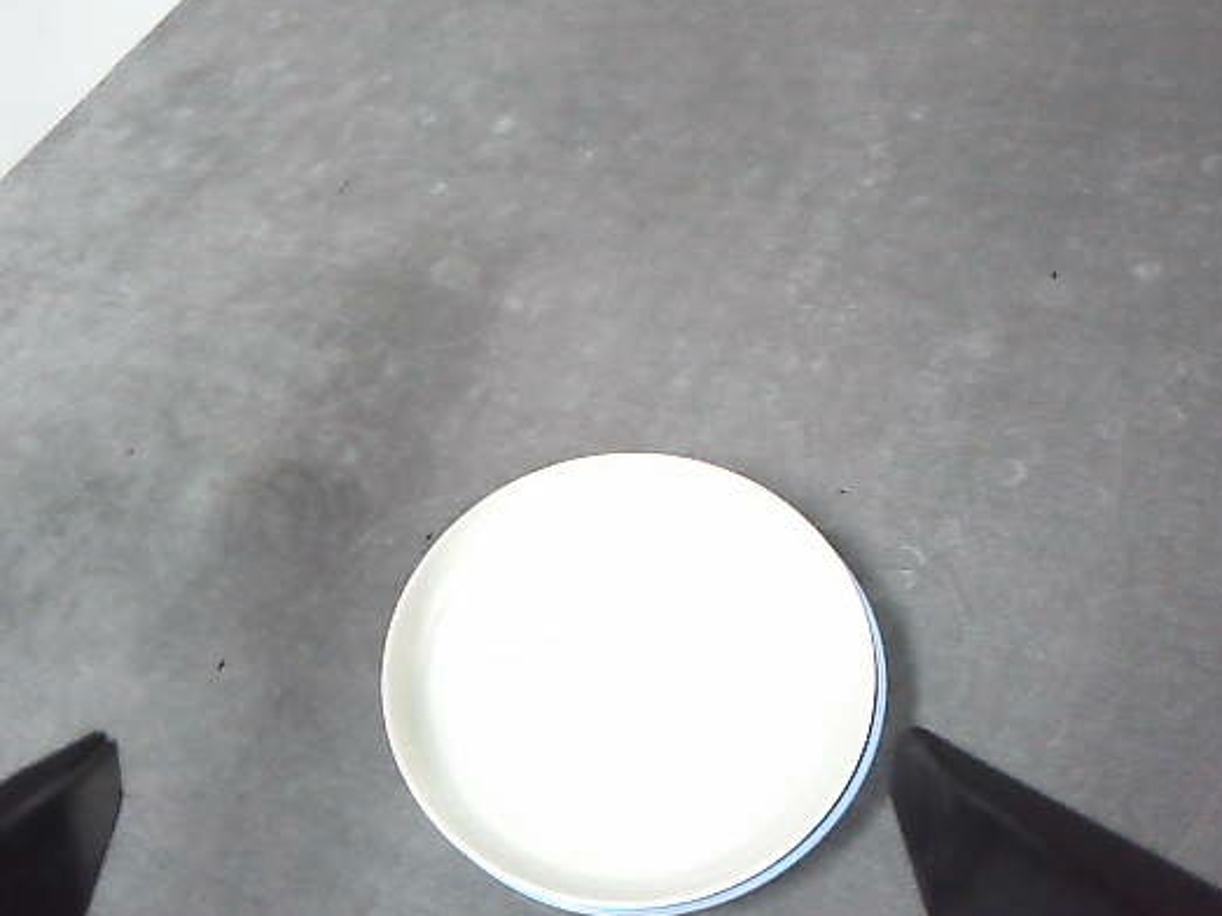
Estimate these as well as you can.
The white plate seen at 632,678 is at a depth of 46.1 centimeters.
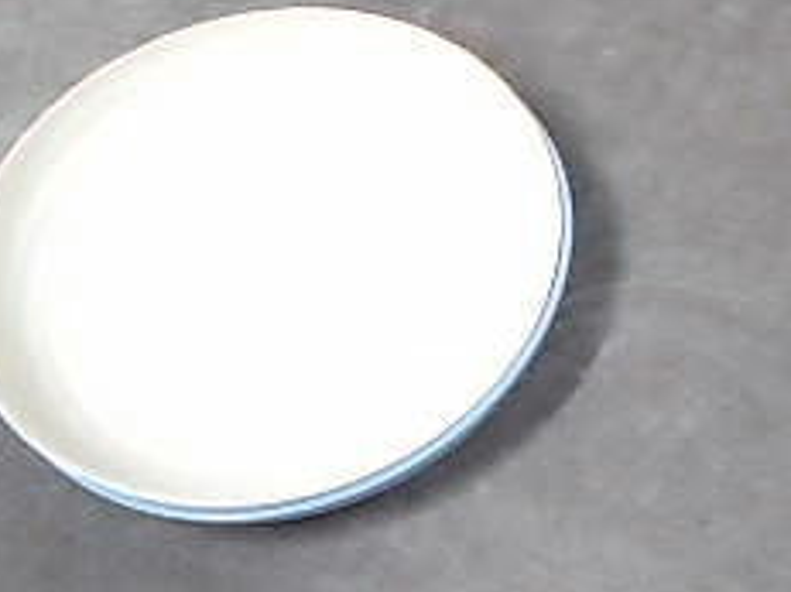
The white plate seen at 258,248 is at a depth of 53.6 centimeters.
